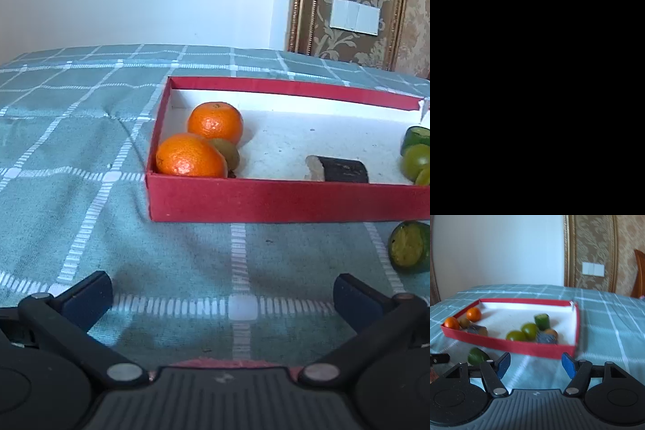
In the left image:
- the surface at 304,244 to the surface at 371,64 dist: 0.935 meters
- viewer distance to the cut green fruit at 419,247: 0.157 meters
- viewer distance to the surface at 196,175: 0.181 meters
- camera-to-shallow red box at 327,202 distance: 0.189 meters
